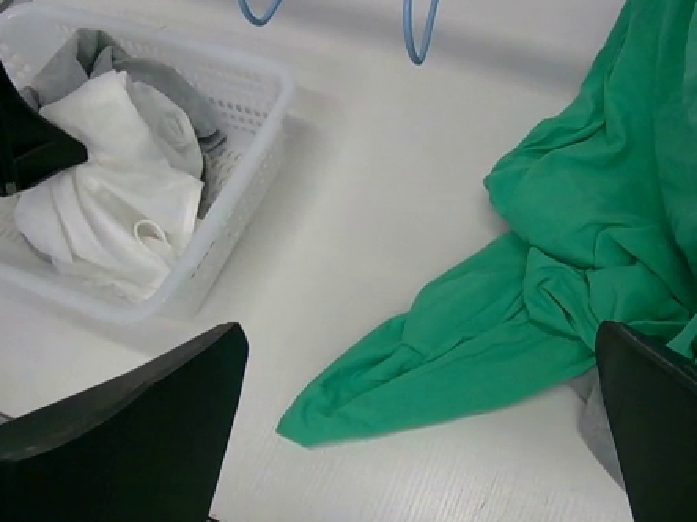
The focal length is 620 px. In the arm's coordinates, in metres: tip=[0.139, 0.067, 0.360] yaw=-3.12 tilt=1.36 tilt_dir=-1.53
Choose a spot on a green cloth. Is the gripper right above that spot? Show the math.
Green cloth: pixel (661, 205)
Where the gripper would land: (466, 503)
Offset right in the image ≈ 0.165 m
Offset up in the image ≈ 0.212 m
Image right, in the arm's axes = (cos(yaw), sin(yaw)) = (cos(-3.12), sin(-3.12)) = (-1.000, -0.022)
Image up, in the arm's axes = (-sin(yaw), cos(yaw)) = (0.022, -1.000)
Move = offset right × image right + offset up × image up = 0.165 × (-1.000, -0.022) + 0.212 × (0.022, -1.000) = (-0.160, -0.216) m
Goal = tip + move = (0.139, 0.067) + (-0.160, -0.216) = (-0.021, -0.149) m
Distance to move = √((-0.160)² + (-0.216)²) = 0.269 m
Lined up (within 0.02 m)? 0.269 ≥ 0.02, so no
